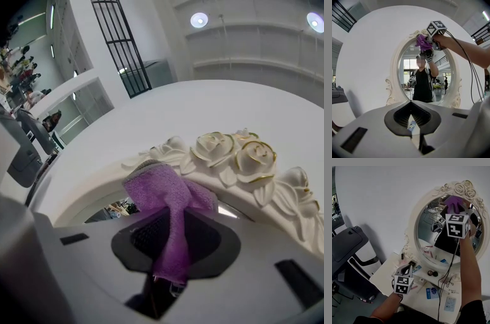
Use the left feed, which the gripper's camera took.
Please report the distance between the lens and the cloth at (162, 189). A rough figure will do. It's 11 cm away.
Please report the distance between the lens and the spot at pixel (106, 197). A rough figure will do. It's 18 cm away.
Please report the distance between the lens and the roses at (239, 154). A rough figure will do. It's 8 cm away.
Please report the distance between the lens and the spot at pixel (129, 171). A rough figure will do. It's 15 cm away.
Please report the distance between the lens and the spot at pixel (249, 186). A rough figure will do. It's 7 cm away.
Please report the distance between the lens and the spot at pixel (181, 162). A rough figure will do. It's 12 cm away.
